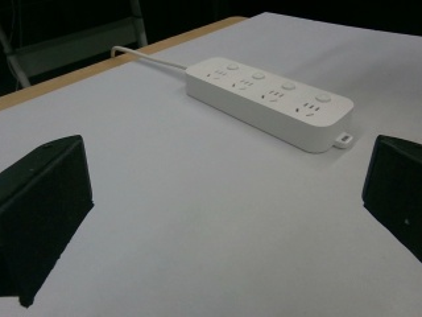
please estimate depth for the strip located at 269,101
around 0.30 meters
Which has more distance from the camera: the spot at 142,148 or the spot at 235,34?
the spot at 235,34
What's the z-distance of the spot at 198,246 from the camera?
around 0.21 meters
